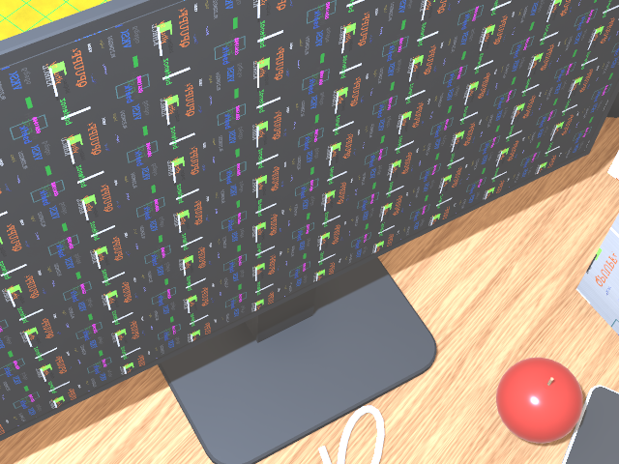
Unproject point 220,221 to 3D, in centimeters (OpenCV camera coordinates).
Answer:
(-5.8, -0.7, 66.5)

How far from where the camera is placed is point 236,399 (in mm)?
849

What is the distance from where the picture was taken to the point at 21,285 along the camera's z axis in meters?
0.602

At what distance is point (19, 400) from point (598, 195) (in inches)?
22.68

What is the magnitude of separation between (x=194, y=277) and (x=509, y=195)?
0.394m

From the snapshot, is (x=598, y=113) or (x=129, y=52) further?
(x=598, y=113)

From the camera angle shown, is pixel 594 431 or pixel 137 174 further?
pixel 594 431

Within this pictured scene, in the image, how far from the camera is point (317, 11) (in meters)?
0.547

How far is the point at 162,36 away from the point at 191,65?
1.26 inches

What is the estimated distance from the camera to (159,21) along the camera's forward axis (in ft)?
1.605

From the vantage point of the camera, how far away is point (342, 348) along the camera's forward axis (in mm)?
879

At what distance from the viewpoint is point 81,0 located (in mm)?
1991

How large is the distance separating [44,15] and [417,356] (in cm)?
134.8

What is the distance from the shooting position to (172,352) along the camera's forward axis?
2.562 ft

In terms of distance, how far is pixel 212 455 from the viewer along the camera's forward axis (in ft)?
2.699

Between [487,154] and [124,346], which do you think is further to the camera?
[487,154]

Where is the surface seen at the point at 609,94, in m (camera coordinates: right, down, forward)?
(0.244, -0.112, 0.833)
